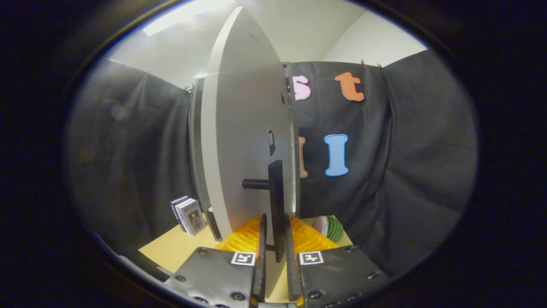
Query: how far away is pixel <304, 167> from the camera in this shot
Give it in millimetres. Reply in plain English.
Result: The camera sees pixel <304, 167> at a depth of 777 millimetres.
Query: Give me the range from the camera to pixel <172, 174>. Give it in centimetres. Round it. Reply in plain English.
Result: Pixel <172, 174> has a depth from the camera of 82 centimetres.
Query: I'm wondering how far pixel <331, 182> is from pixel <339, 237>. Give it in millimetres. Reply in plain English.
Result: The Euclidean distance from pixel <339, 237> to pixel <331, 182> measures 353 millimetres.
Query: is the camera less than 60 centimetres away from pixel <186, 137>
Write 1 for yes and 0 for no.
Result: 0
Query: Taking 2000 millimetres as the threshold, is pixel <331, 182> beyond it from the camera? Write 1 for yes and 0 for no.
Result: 0
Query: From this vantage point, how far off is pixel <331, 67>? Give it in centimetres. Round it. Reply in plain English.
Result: Along the camera's viewing axis, pixel <331, 67> is 61 centimetres out.
